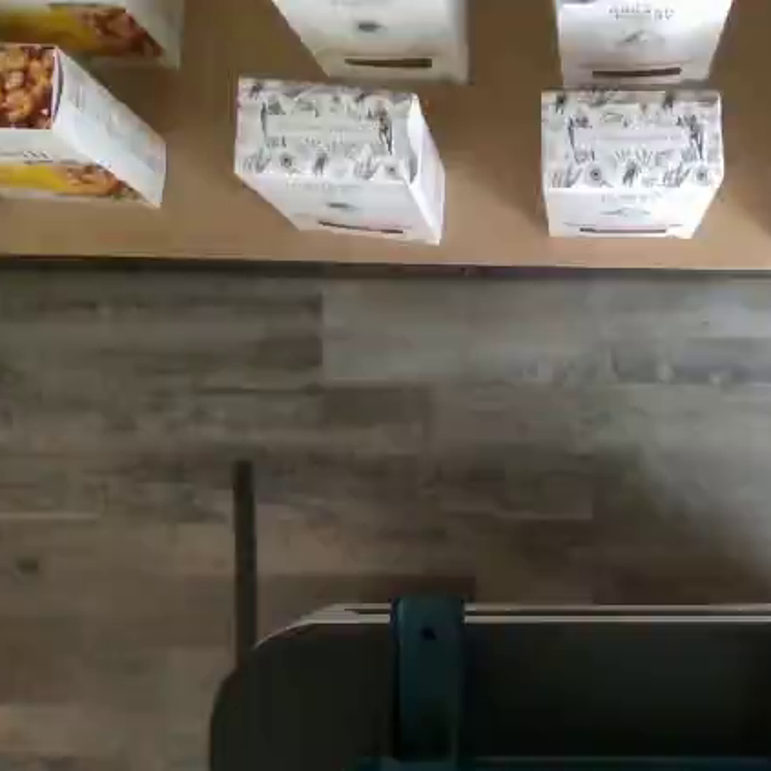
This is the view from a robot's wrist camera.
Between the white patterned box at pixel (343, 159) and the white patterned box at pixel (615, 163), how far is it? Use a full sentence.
The segment joining the white patterned box at pixel (615, 163) and the white patterned box at pixel (343, 159) has a length of 18.6 cm.
